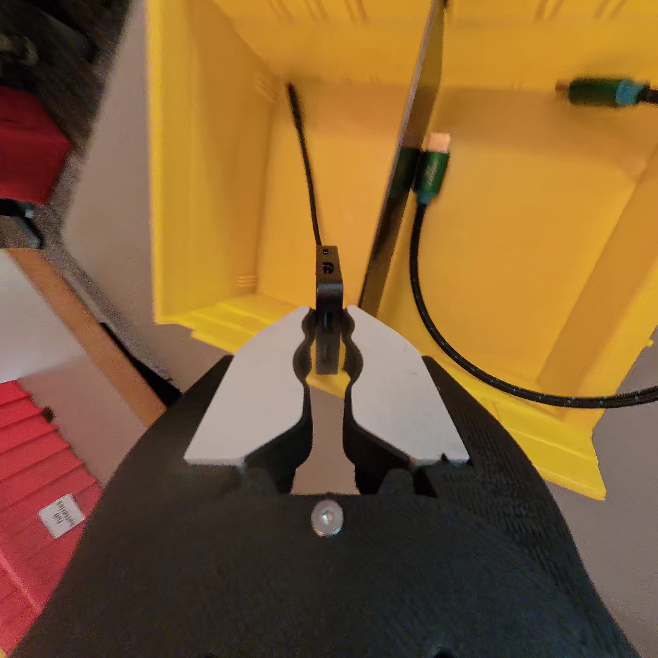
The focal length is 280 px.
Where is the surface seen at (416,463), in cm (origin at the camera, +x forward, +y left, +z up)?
(6.3, -2.0, -3.1)

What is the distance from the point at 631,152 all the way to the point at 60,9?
1938 millimetres

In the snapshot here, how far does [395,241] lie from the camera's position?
0.700 ft

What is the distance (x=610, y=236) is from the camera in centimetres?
17.6

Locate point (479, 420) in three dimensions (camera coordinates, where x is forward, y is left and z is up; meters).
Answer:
(0.073, -0.040, -0.024)

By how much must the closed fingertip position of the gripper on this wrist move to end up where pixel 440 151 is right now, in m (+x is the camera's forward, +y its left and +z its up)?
(0.043, -0.076, 0.111)

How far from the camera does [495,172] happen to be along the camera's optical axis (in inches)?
7.46

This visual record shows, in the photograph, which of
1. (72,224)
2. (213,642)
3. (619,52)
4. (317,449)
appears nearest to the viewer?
(213,642)

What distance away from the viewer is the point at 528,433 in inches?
6.11

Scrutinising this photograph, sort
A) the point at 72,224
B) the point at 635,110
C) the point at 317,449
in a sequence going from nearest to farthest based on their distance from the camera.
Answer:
the point at 635,110 < the point at 317,449 < the point at 72,224

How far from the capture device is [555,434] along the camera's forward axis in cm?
16.0

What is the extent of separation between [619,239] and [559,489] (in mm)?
195

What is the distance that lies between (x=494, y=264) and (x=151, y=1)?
254 millimetres

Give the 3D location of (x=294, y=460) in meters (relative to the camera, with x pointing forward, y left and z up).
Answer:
(0.075, 0.009, -0.036)

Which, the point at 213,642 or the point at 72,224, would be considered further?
the point at 72,224

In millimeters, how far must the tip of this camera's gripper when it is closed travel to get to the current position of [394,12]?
162

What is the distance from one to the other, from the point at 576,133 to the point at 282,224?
0.215m

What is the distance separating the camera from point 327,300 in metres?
0.120

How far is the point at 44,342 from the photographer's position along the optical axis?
1.142 ft

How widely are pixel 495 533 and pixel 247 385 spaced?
0.218 feet

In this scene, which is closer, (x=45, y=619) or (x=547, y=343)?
(x=45, y=619)

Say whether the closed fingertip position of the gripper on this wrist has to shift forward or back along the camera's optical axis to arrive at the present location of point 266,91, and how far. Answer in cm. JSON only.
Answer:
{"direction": "forward", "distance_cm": 7.6}

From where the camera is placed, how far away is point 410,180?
0.635ft

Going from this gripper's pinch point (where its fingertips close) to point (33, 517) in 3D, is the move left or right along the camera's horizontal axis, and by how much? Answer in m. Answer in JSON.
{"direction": "left", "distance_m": 0.344}

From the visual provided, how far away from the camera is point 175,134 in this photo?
0.170m

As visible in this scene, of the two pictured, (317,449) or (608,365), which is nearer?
(608,365)

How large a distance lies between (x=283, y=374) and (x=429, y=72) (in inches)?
6.80
